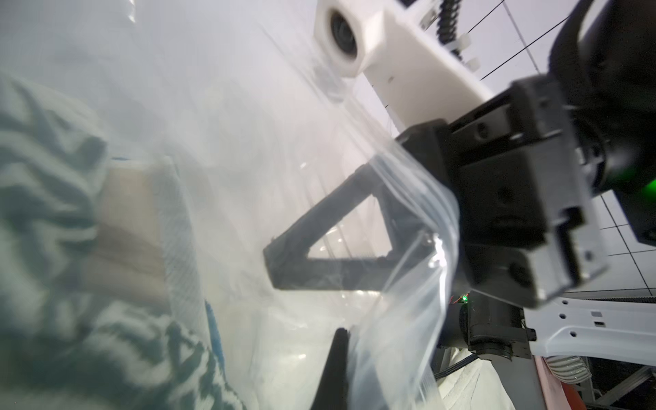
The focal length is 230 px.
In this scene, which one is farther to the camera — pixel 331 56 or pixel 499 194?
pixel 331 56

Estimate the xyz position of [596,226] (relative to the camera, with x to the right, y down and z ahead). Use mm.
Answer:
(79, 6, 70)

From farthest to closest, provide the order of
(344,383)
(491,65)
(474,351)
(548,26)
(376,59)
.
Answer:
(491,65)
(548,26)
(474,351)
(376,59)
(344,383)

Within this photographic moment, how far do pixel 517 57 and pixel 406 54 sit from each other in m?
0.457

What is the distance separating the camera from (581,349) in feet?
0.832

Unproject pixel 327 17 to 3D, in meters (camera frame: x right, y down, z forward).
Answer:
(-0.006, -0.087, 0.114)

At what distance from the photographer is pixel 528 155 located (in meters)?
0.069

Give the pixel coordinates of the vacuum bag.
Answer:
(397, 319)

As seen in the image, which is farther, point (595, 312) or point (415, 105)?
point (595, 312)

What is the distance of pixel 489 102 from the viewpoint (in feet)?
0.270

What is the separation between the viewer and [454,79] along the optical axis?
0.100 m

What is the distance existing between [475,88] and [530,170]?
47mm

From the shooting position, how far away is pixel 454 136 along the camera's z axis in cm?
9.2

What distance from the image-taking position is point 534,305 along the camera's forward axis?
0.074 metres

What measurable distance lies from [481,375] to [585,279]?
1.658ft

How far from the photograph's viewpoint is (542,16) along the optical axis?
1.221 ft

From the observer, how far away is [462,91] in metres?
0.101

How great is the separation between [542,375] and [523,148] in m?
0.824
